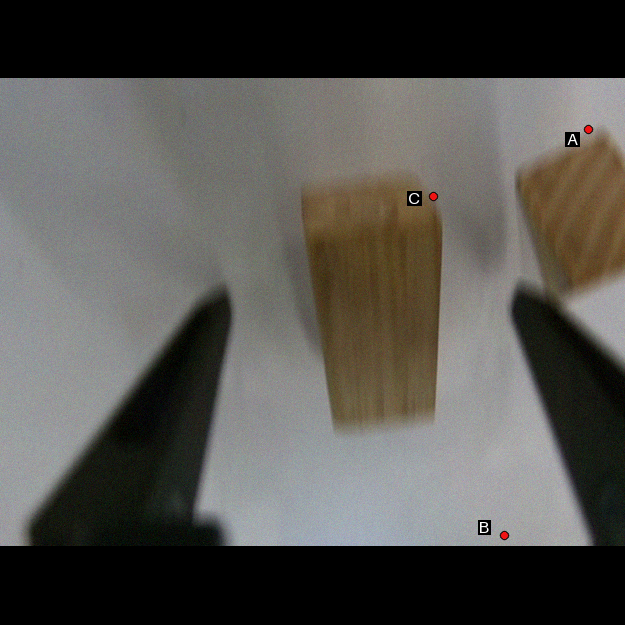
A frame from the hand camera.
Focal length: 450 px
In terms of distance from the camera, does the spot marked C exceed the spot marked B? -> nope
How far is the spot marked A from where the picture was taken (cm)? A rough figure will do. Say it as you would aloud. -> eleven centimetres
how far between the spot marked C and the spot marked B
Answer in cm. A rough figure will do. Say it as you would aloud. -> nineteen centimetres
